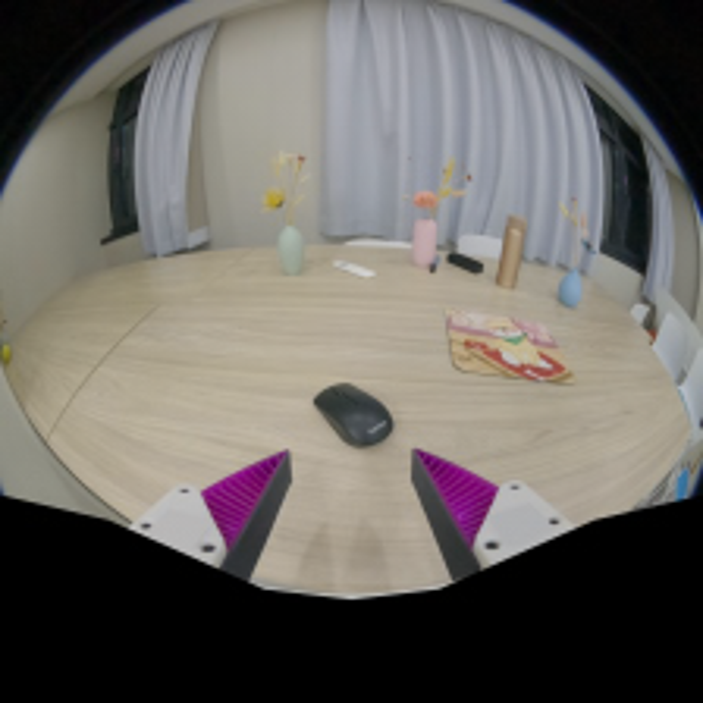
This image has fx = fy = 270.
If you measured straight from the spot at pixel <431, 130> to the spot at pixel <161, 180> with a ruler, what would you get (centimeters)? roughly 137.5 cm
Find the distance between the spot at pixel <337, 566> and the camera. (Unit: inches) The depth is 7.4 in.
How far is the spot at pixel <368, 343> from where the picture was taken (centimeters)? The depth is 46.6 cm.
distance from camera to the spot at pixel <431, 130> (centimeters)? The camera is 94.4 cm from the spot at pixel <431, 130>.
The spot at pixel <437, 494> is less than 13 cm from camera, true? Yes
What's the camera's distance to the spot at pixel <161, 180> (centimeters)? That's 92.9 cm.
